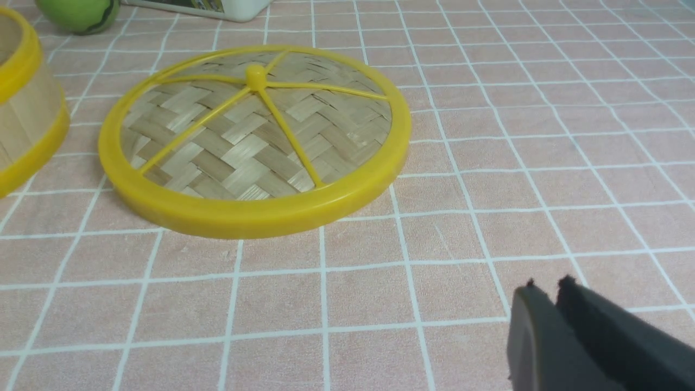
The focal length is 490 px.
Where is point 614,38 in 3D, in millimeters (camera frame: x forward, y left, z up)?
(487, -262, 158)

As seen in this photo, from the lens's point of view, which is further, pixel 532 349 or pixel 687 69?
pixel 687 69

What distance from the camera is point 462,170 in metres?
0.346

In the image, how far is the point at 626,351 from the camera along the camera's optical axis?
0.093 m

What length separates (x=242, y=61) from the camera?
15.93 inches

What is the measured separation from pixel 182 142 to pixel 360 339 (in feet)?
0.585

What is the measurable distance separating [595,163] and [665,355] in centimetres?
29.1

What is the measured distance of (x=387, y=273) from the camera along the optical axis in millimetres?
281

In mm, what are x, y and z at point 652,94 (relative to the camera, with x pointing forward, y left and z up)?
(411, -254, 87)

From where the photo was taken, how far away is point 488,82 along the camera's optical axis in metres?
0.431

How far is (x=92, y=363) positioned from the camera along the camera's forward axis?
24.5 cm

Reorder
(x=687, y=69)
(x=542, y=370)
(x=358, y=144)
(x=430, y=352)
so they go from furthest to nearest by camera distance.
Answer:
(x=687, y=69) > (x=358, y=144) > (x=430, y=352) > (x=542, y=370)

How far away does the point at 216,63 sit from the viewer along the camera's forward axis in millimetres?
407

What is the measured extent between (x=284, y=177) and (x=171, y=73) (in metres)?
0.159

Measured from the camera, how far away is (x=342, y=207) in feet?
1.007

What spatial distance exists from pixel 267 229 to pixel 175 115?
11.9 cm

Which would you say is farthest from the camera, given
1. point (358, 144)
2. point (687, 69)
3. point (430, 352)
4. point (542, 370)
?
point (687, 69)

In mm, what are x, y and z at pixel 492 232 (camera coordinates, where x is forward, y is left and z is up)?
(303, -88, -20)

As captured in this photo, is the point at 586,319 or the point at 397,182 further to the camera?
the point at 397,182

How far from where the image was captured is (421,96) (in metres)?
0.418

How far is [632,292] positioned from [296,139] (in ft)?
0.716

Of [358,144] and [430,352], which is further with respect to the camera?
[358,144]

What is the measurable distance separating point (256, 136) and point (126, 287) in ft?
0.403
